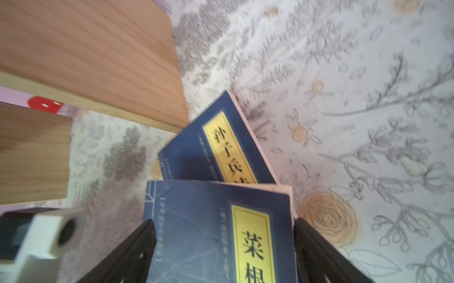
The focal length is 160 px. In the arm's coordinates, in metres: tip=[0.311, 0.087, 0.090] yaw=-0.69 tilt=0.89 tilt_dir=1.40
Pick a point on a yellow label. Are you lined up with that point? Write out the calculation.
Yellow label: pixel (254, 260)
Spot straight below the gripper: (236, 222)
Gap right in the picture ~ 0.010 m
Gap up in the picture ~ -0.020 m
Picture right, in the arm's axes = (cos(yaw), sin(yaw)) = (cos(-0.69), sin(-0.69)) = (0.771, -0.637)
Picture up, in the arm's axes = (-sin(yaw), cos(yaw)) = (0.637, 0.771)
Move = gap right * picture right + gap up * picture up = 0.010 * (0.771, -0.637) + (-0.020) * (0.637, 0.771) = (-0.005, -0.022) m
New position = tip + move = (0.311, 0.087) + (-0.005, -0.022) = (0.306, 0.065) m
Distance to move = sqrt((-0.005)**2 + (-0.022)**2) = 0.023 m
Lined up (within 0.02 m)? 0.023 >= 0.02, so no
